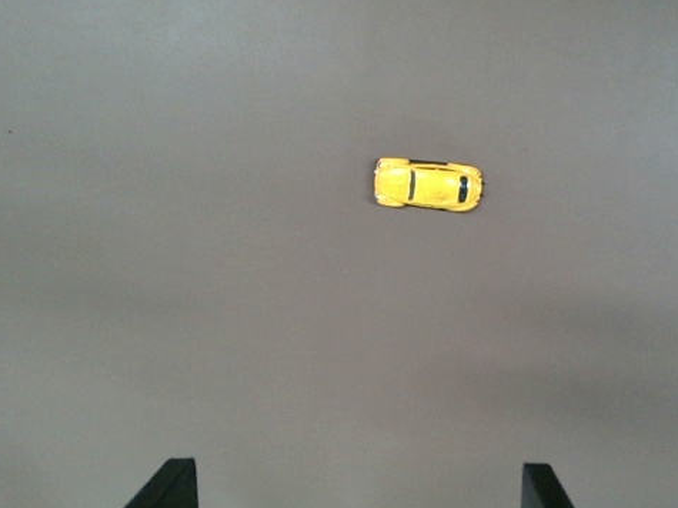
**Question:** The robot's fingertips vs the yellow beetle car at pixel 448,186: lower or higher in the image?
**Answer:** lower

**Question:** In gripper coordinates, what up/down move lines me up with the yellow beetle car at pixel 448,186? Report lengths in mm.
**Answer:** 100 mm up

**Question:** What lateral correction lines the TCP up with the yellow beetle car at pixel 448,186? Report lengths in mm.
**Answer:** 61 mm to the right

